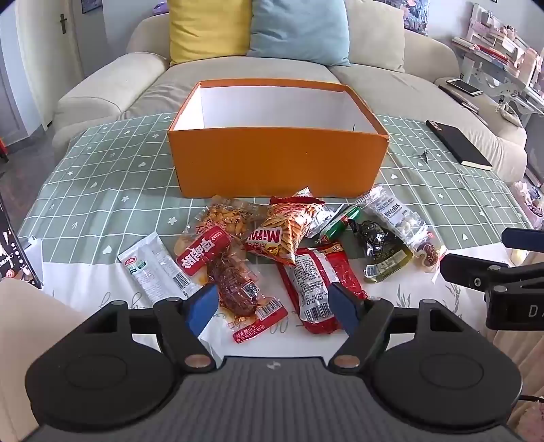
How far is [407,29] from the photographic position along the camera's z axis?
3.220 ft

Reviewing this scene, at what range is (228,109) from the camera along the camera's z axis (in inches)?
17.99

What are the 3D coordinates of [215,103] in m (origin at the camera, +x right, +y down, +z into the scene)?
(-0.114, -0.240, 0.444)

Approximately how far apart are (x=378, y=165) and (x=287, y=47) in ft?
2.749

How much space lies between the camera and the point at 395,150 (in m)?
0.482

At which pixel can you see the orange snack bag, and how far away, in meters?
(289,231), 0.256 meters

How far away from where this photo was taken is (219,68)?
30.58 inches

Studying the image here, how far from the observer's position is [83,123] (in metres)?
0.584

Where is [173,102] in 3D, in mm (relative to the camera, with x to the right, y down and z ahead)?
(-277, -347, 605)

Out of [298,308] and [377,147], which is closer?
[298,308]

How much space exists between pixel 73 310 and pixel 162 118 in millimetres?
477

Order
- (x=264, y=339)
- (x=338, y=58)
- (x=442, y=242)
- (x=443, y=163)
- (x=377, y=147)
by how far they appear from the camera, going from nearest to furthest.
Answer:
(x=264, y=339) → (x=377, y=147) → (x=442, y=242) → (x=443, y=163) → (x=338, y=58)

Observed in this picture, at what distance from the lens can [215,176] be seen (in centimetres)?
33.2

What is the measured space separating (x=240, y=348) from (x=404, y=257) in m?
0.219

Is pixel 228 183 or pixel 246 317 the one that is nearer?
pixel 246 317

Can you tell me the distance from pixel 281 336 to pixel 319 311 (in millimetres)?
46

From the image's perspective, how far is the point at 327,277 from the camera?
259mm

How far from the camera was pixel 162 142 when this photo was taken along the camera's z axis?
0.462 m
